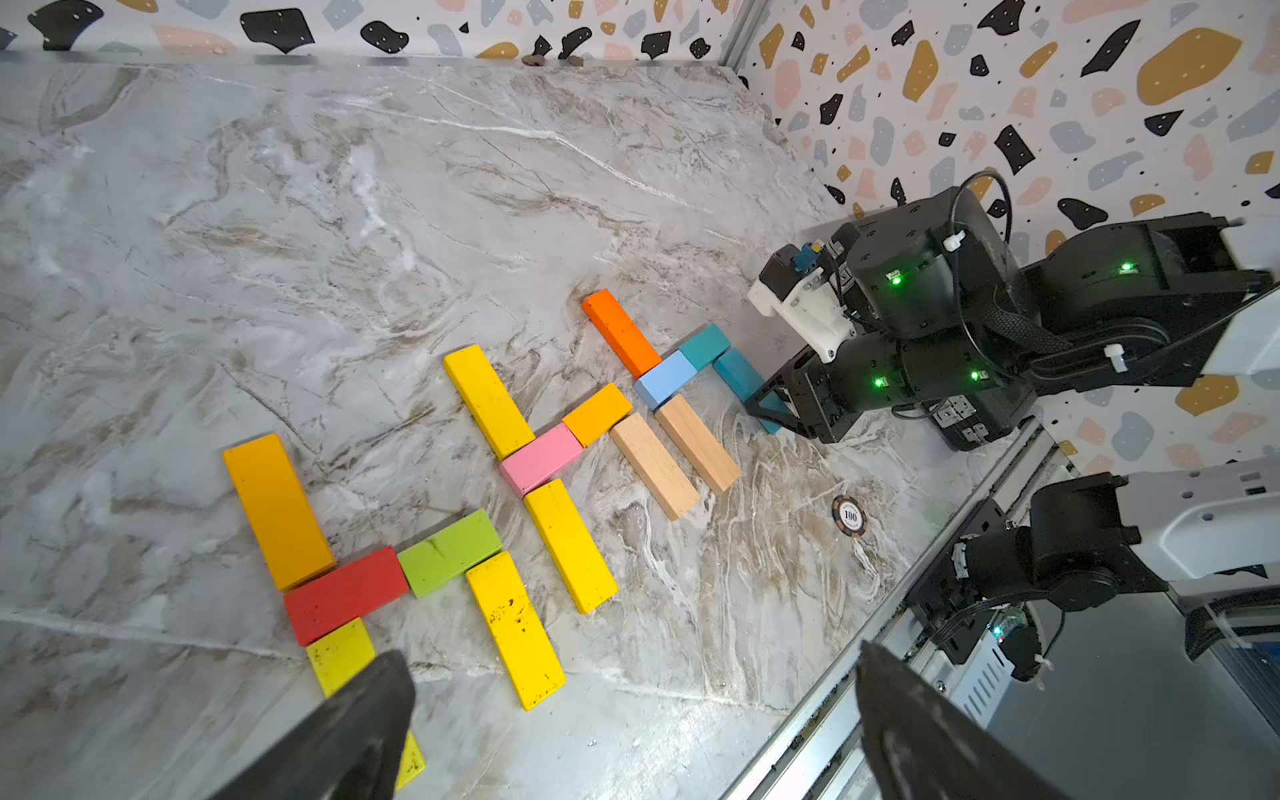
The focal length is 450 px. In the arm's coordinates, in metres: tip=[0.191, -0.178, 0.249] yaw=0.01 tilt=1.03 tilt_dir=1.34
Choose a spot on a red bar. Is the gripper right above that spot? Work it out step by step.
Red bar: at (349, 593)
Spot straight below the gripper: (500, 681)
Error right in the picture: about -0.096 m
Error up in the picture: about 0.043 m
Picture right, in the arm's axes = (cos(yaw), sin(yaw)) = (cos(0.01), sin(0.01)) = (1.000, 0.010)
Picture up, in the arm's axes = (-sin(yaw), cos(yaw)) = (-0.010, 1.000)
Move = error right * picture right + error up * picture up = -0.096 * (1.000, 0.010) + 0.043 * (-0.010, 1.000) = (-0.096, 0.042) m
Goal = tip + move = (0.191, -0.178) + (-0.096, 0.042) = (0.095, -0.136) m
Length of the move = sqrt((-0.096)^2 + 0.042^2) = 0.105 m
Lined up (within 0.02 m)? 0.105 >= 0.02, so no
